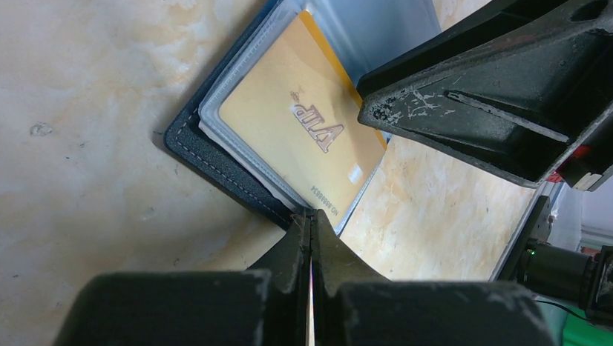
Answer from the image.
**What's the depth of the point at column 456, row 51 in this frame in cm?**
13.9 cm

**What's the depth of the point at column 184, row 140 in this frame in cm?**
11.2 cm

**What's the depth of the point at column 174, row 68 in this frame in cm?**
11.0 cm

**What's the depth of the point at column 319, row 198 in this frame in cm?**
14.6 cm

